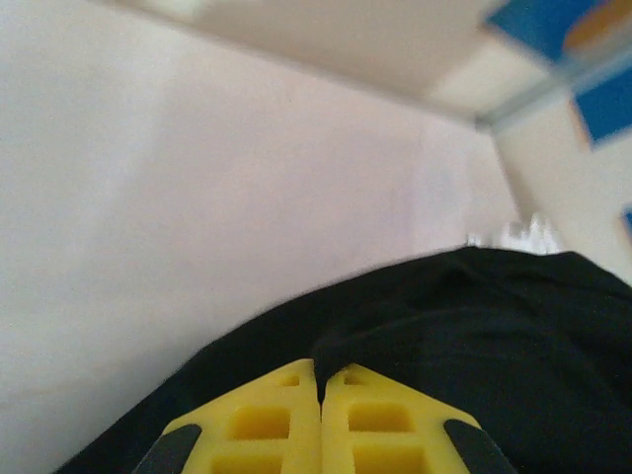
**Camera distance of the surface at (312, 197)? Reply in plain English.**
37.8 centimetres or so.

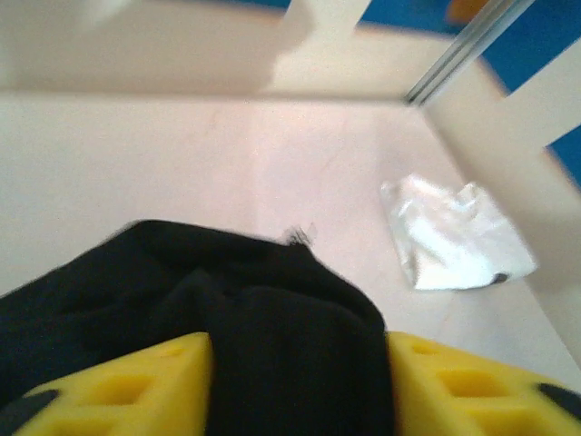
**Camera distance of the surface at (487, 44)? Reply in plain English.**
64.1 centimetres or so.

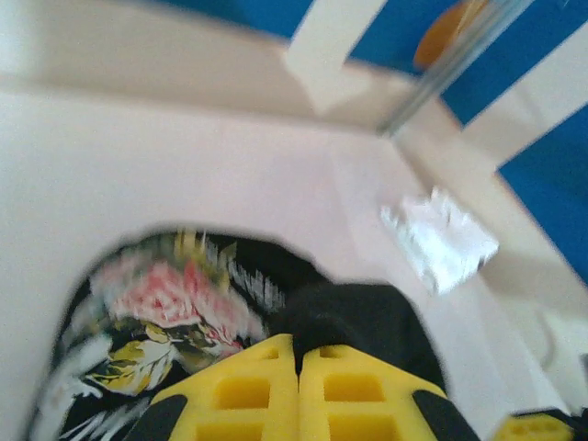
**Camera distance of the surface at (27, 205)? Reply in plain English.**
34.0 centimetres or so.

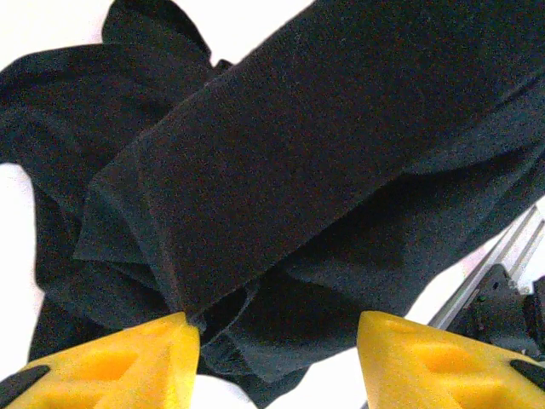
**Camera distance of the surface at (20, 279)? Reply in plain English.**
21.9 centimetres or so.

